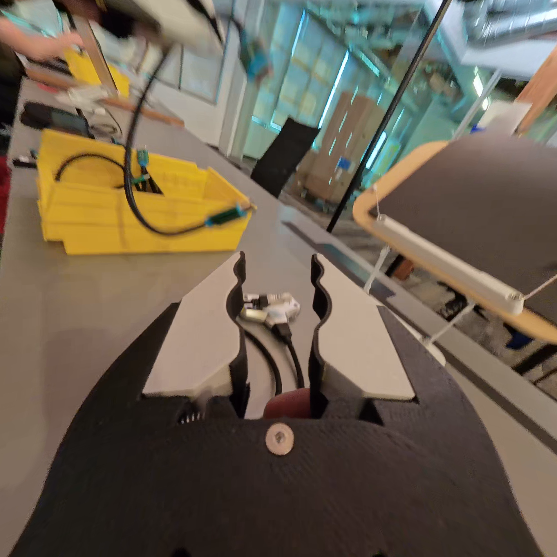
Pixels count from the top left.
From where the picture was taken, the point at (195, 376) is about 7 cm away.
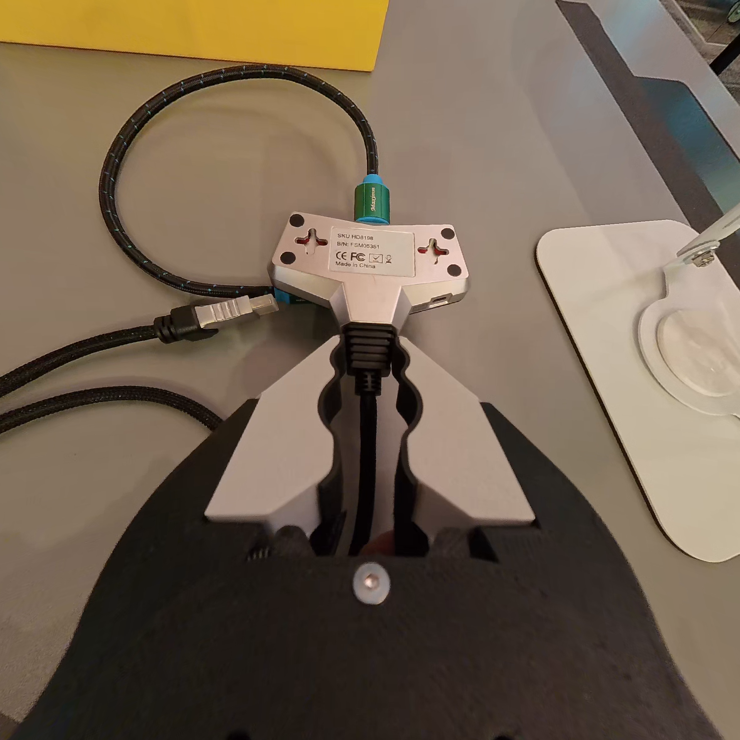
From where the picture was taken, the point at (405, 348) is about 12 cm away.
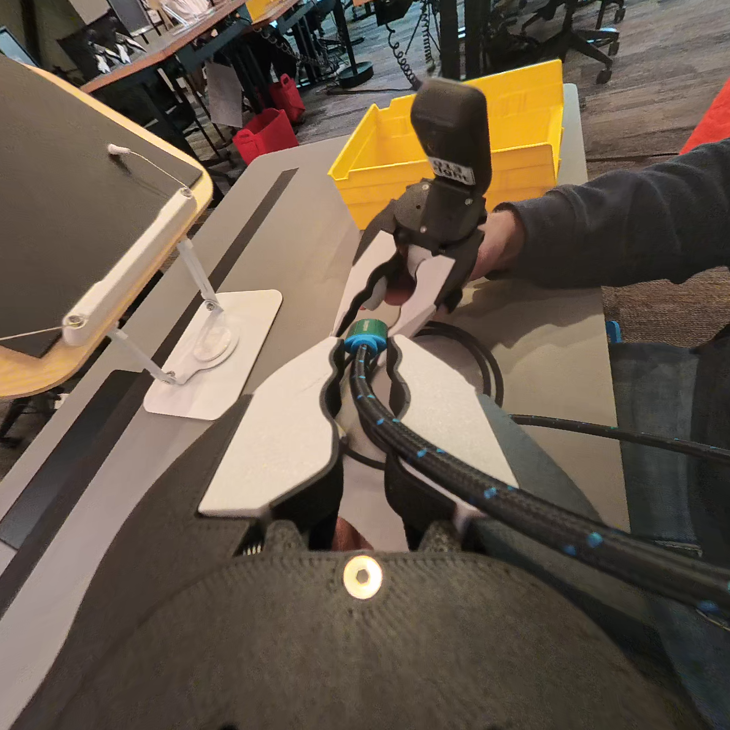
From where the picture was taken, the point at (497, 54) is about 214 cm away.
